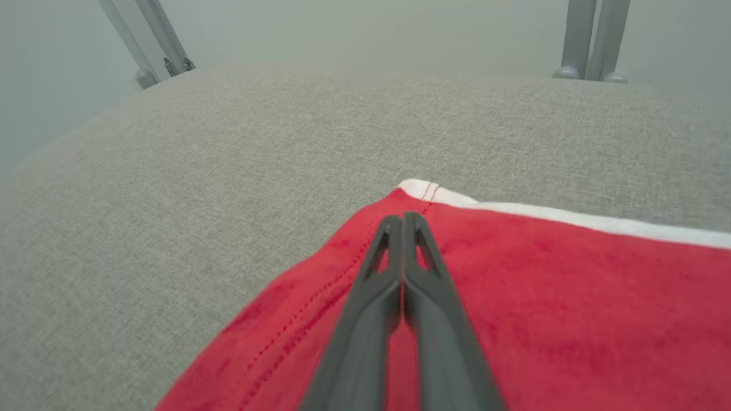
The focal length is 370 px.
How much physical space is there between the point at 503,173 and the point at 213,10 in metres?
0.936

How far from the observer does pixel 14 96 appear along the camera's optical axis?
32.90 inches

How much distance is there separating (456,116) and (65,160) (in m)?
0.360

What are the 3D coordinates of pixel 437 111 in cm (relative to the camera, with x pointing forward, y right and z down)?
(26.2, 5.2, -6.8)

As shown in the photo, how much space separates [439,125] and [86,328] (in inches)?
8.94

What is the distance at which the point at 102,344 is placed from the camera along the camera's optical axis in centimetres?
17.6

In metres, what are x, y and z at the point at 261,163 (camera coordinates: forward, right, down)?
(0.256, -0.071, -0.029)

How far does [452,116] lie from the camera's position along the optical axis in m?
0.252

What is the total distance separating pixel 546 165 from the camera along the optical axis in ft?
0.625

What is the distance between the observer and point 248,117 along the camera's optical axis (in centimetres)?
32.2

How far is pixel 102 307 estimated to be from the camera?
0.193 metres

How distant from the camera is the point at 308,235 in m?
0.191

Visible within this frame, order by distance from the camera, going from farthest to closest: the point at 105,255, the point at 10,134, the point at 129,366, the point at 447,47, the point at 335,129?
the point at 10,134, the point at 447,47, the point at 335,129, the point at 105,255, the point at 129,366

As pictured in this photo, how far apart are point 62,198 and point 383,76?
282 mm

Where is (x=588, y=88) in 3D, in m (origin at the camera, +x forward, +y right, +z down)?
(0.258, 0.165, -0.087)

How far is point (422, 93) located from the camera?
0.295m

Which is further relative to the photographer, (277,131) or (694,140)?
(277,131)

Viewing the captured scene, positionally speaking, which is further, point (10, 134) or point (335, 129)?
point (10, 134)

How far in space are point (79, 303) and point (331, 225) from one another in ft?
0.457

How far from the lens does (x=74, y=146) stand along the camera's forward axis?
0.374 m

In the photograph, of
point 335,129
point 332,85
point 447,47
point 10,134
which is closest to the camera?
point 335,129

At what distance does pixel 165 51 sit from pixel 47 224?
95.9 centimetres

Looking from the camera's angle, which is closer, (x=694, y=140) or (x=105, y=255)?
(x=694, y=140)
